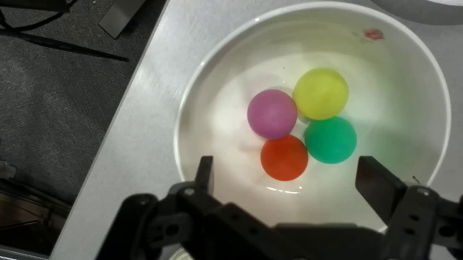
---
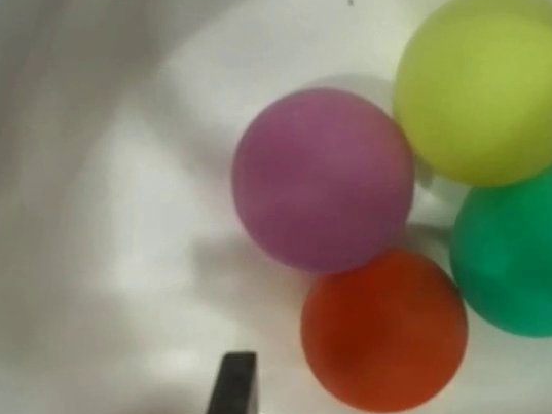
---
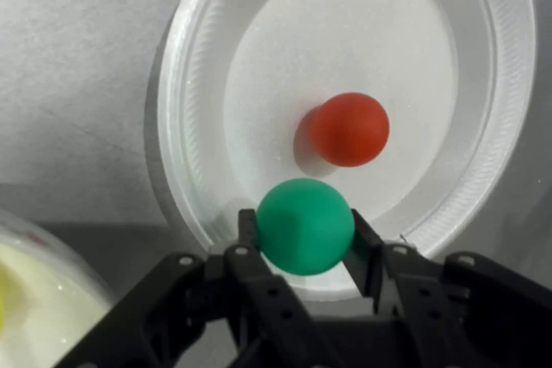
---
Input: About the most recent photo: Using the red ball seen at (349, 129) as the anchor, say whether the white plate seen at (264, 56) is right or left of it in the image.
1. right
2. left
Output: 2. left
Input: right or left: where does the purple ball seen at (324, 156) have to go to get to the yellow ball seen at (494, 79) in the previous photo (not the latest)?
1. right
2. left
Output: 1. right
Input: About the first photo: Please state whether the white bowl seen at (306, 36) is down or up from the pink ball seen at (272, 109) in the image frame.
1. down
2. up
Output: 2. up
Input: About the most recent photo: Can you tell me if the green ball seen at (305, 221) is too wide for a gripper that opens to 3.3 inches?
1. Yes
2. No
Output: 2. No
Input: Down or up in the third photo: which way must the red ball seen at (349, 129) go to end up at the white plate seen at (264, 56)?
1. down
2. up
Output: 2. up
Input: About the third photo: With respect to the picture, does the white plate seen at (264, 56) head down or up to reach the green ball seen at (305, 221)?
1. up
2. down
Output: 2. down
